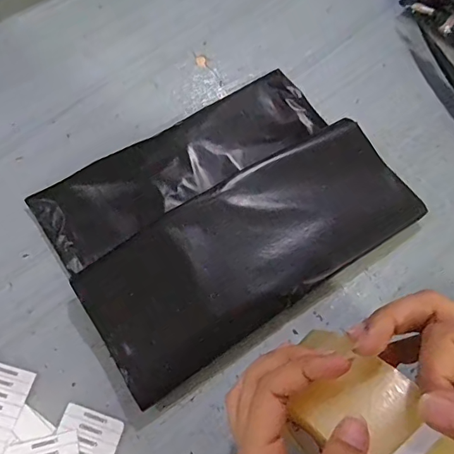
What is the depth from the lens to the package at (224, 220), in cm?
38.0
